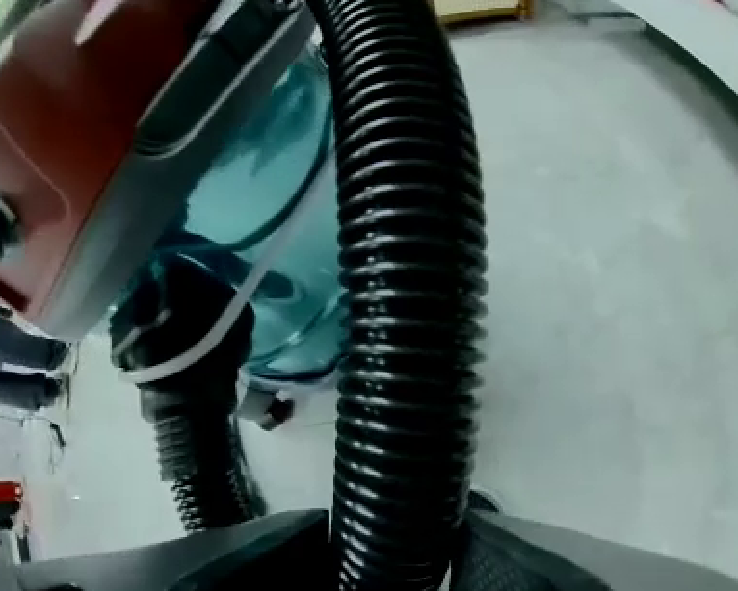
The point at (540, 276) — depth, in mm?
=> 370 mm
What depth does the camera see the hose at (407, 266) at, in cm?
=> 7.5 cm
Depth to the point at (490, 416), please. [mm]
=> 324 mm
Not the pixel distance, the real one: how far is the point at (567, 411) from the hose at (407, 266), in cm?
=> 34.5 cm
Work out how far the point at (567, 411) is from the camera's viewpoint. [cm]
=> 28.9 cm
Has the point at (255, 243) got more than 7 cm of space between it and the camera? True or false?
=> True
